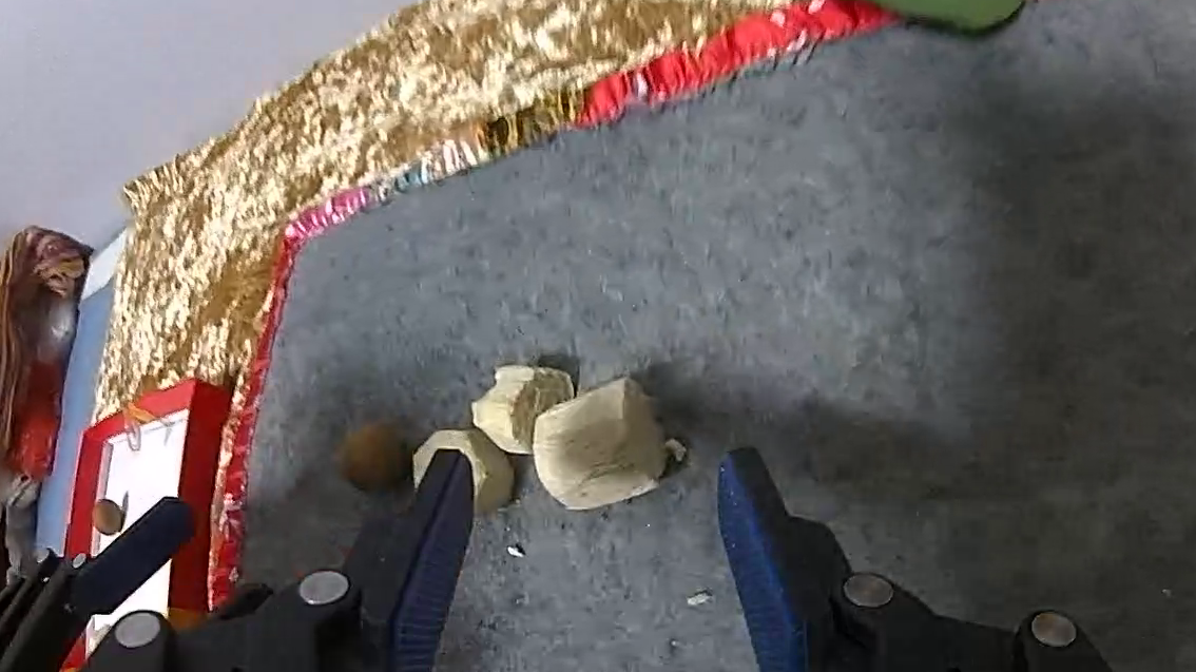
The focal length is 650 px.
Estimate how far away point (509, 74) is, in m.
0.234
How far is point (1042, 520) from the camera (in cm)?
10.0
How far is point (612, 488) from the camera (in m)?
0.145
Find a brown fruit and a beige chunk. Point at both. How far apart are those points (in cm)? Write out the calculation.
Brown fruit: pixel (373, 458), depth ≈ 18.5 cm
Beige chunk: pixel (596, 444), depth ≈ 14.1 cm
Gap in the image plane ≈ 6.9 cm
Depth gap = 18.5 − 14.1 = 4.4 cm
Straight-line distance = √(gap in the image plane² + depth gap²) = √(6.9² + 4.4²) = 8.2 cm
